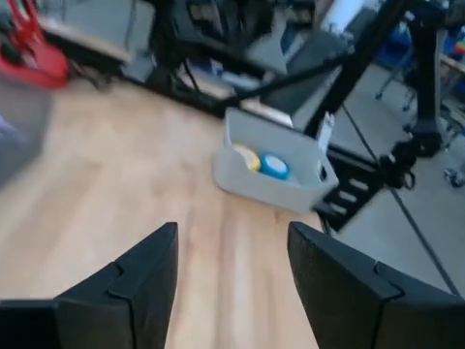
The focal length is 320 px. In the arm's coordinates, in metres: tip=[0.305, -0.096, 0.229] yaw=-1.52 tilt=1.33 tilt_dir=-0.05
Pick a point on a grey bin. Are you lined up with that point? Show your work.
Grey bin: pixel (294, 194)
Going straight down, the gripper lands: below the picture
Error right in the picture ≈ 0.215 m
Error up in the picture ≈ 0.324 m
Picture right, in the arm's axes = (cos(yaw), sin(yaw)) = (cos(-1.52), sin(-1.52)) = (0.051, -0.999)
Picture up, in the arm's axes = (-sin(yaw), cos(yaw)) = (0.999, 0.051)
Move = error right × picture right + error up × picture up = 0.215 × (0.051, -0.999) + 0.324 × (0.999, 0.051) = (0.335, -0.198) m
Target = tip + move = (0.305, -0.096) + (0.335, -0.198) = (0.640, -0.294) m
Distance to move = √(0.335² + (-0.198)²) = 0.389 m
Lined up (within 0.02 m)? 0.389 ≥ 0.02, so no
